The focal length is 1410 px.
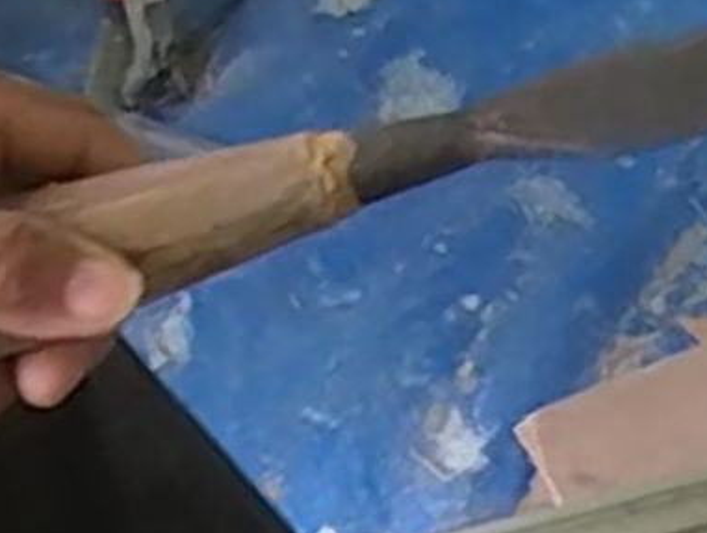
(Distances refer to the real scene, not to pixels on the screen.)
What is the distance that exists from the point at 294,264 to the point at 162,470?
59.0cm

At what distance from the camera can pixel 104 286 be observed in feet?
1.072

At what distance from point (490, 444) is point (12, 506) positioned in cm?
58.1

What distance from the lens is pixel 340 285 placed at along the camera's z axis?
43.16 inches

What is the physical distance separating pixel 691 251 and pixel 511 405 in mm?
206

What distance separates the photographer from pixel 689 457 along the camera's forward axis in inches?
36.83

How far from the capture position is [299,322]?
3.550 feet

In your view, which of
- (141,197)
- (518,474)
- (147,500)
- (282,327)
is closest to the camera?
(141,197)

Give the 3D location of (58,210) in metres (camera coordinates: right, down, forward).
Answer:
(-0.071, -0.014, 0.342)

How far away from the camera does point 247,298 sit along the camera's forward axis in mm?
1091

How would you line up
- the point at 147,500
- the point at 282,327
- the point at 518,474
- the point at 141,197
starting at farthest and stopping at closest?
1. the point at 282,327
2. the point at 518,474
3. the point at 147,500
4. the point at 141,197

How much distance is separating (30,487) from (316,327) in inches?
24.63

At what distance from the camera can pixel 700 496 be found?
89.1 centimetres

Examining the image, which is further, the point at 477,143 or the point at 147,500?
the point at 147,500

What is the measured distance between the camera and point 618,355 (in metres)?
1.038

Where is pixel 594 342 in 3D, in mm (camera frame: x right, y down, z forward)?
(178, 56, 1044)

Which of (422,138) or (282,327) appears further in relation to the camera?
(282,327)

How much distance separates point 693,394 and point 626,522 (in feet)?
0.407

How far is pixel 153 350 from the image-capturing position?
1.069 meters

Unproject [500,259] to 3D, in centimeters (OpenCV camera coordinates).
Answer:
(11.4, -0.6, 110.0)

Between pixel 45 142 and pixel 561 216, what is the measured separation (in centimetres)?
80.5

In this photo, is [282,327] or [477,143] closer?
[477,143]

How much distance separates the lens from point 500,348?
3.440ft
